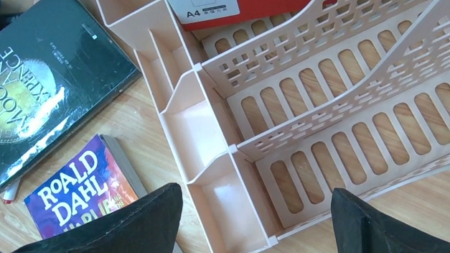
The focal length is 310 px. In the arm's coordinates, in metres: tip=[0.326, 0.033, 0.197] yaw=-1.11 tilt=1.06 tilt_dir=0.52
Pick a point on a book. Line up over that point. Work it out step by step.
Book: pixel (49, 70)
Where the gripper would land: (282, 201)
Error right in the picture ≈ -0.272 m
Error up in the picture ≈ 0.154 m
Picture right, in the arm's axes = (cos(yaw), sin(yaw)) = (cos(-1.11), sin(-1.11)) = (0.445, -0.896)
Picture up, in the arm's axes = (-sin(yaw), cos(yaw)) = (0.896, 0.445)
Move = error right × picture right + error up × picture up = -0.272 × (0.445, -0.896) + 0.154 × (0.896, 0.445) = (0.017, 0.312) m
Target = tip + move = (0.326, 0.033) + (0.017, 0.312) = (0.343, 0.345) m
Length of the move = √(0.017² + 0.312²) = 0.312 m
Already lined up (within 0.02 m)? 0.312 ≥ 0.02, so no
